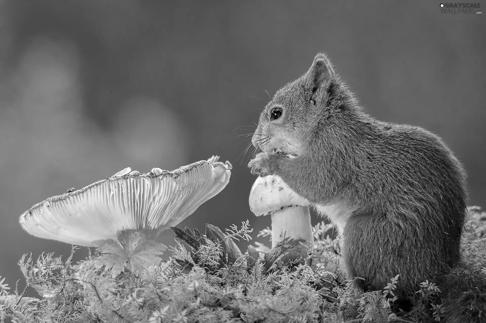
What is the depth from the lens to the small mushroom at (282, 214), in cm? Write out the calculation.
Edge pixels: (271, 175), (272, 247)
Physical size across the view ~ 4.7 cm
Size in the image = sqrt((272 - 271)**2 + (247 - 175)**2) = 72 px
Focal length ~ 7050 px
Distance from the camera = focal length * physical size / size in the image = 7050 * 4.7 / 72 = 460.2 cm
